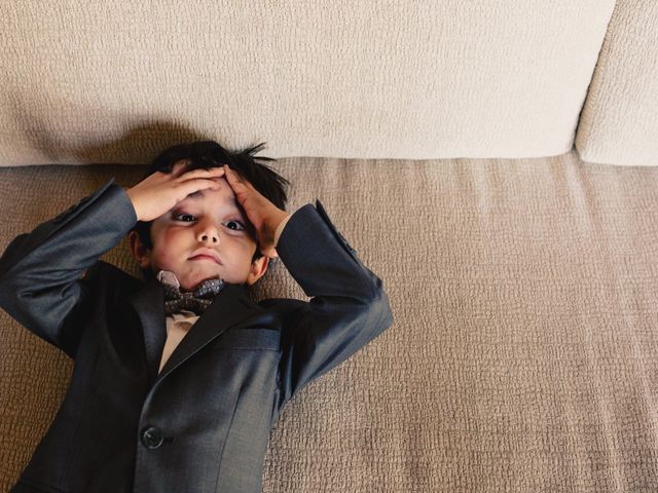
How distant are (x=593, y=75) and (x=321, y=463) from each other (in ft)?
2.91

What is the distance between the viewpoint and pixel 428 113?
1308 millimetres

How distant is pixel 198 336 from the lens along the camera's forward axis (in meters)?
1.01

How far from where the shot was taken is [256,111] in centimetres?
128

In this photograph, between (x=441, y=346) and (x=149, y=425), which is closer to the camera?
(x=149, y=425)

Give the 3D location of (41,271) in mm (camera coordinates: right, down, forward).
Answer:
(-411, 36, 987)

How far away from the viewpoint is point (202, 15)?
3.84 feet

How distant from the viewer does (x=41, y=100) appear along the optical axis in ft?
4.05

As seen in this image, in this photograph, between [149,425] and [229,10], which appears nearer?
[149,425]

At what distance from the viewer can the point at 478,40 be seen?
48.4 inches

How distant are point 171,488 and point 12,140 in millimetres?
741

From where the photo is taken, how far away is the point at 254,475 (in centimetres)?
101

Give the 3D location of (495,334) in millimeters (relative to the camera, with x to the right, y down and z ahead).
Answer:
(292, 155, 1213)

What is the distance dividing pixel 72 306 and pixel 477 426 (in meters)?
0.67

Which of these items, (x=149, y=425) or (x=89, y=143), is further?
(x=89, y=143)

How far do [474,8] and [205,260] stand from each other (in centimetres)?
64

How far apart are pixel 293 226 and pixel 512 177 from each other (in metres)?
0.56

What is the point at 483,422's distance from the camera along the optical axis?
1.13 metres

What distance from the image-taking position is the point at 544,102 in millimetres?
1320

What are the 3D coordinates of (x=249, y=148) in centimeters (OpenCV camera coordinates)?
(-15, -19, 132)

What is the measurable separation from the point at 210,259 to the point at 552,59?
722mm
